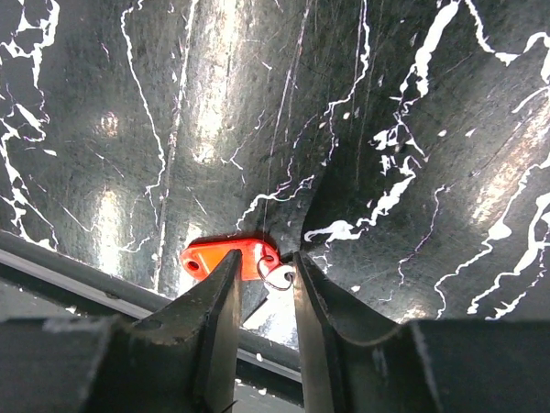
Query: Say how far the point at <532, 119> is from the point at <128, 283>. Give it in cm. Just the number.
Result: 19.6
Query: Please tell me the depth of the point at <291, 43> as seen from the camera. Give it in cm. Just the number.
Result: 11.6
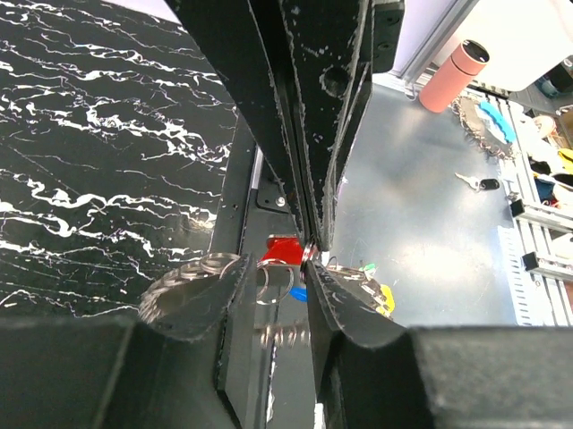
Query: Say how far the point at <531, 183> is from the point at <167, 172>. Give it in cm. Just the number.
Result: 72.1
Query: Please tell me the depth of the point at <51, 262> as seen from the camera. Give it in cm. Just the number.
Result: 41.1
